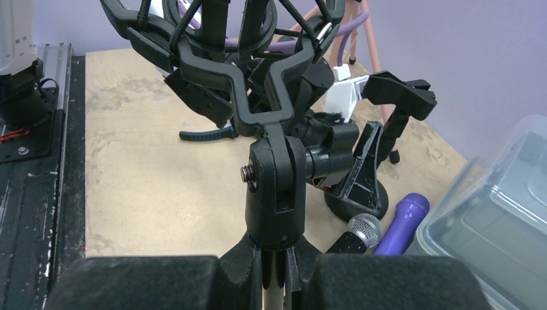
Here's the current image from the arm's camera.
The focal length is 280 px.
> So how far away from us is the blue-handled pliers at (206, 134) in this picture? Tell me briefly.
Maybe 53.2 cm.
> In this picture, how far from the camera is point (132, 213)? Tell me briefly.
About 42.3 cm.
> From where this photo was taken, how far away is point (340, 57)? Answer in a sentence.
It's 57.7 cm away.
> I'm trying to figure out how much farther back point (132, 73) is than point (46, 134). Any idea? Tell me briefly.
Roughly 16.7 cm farther from the camera.
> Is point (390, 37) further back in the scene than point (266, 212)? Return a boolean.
True
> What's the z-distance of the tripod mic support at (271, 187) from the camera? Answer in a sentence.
The camera is 8.4 cm from the tripod mic support at (271, 187).
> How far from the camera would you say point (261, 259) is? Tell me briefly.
Depth: 9.4 cm.
